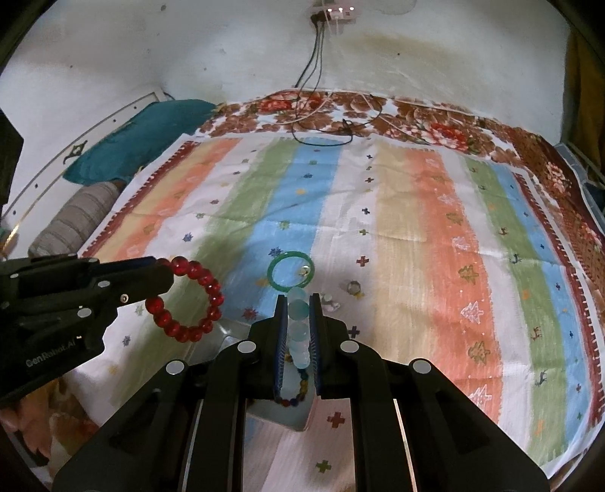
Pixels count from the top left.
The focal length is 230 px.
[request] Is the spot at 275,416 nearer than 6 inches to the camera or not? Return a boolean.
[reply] False
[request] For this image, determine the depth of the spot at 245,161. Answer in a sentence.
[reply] The camera is separated from the spot at 245,161 by 23.5 inches.
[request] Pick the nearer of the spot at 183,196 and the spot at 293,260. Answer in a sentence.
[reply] Looking at the spot at 183,196 and the spot at 293,260, the camera sits closer to the spot at 293,260.
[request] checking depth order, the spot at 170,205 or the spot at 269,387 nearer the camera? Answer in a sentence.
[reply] Of the spot at 170,205 and the spot at 269,387, the shallower in depth is the spot at 269,387.
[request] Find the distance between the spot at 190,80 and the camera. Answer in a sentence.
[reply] The image puts the spot at 190,80 at a depth of 33.5 inches.
